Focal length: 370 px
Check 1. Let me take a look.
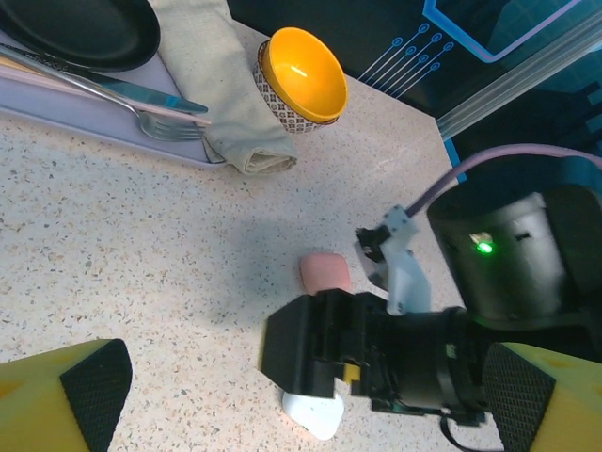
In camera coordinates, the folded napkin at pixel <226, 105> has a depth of 0.386m.
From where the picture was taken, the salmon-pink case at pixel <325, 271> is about 0.380m away.
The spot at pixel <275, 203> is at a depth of 0.405m.
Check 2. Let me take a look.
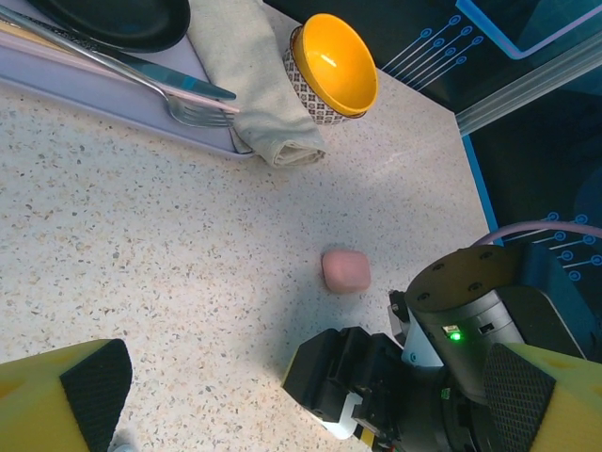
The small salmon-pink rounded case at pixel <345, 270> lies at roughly 0.372m from the camera.
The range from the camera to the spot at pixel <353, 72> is 0.430m.
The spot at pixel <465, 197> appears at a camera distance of 0.663m.
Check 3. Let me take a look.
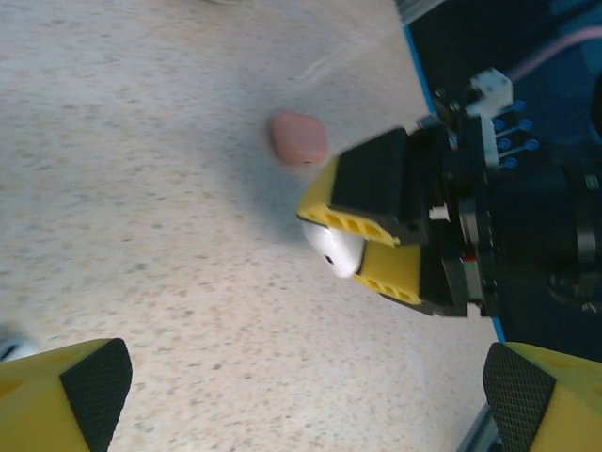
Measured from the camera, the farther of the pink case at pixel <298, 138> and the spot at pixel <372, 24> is the spot at pixel <372, 24>.
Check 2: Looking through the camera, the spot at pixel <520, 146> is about 0.721m away.
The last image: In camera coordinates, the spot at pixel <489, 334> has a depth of 0.586m.
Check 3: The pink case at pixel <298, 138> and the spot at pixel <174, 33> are 0.120m apart.
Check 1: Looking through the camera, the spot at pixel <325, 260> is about 0.386m away.
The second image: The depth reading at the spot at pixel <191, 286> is 0.287m.
